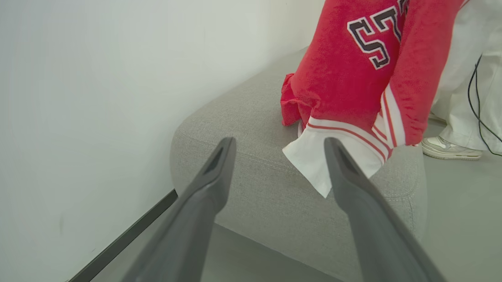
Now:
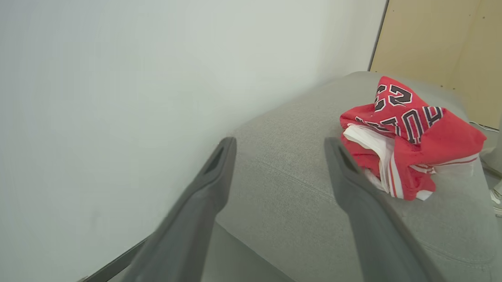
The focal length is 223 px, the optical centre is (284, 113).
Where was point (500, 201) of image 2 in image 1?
[445, 146]
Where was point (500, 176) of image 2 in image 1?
[445, 123]
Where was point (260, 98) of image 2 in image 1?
[212, 85]
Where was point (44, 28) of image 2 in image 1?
out of view
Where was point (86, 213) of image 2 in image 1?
[51, 222]
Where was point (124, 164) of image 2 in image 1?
[79, 169]
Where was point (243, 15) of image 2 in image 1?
[174, 5]
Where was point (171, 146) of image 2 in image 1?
[125, 145]
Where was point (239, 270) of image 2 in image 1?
[214, 246]
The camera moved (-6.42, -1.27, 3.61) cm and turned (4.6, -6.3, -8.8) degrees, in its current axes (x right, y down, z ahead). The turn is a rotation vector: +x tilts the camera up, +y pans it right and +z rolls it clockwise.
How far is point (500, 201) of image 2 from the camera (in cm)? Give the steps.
In image 1: (445, 146)
Lens distortion: too large to triangulate
Depth by eye ≈ 75.3 cm
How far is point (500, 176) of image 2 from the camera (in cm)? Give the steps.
In image 1: (445, 123)
Lens distortion: too large to triangulate
Depth by eye ≈ 81.3 cm
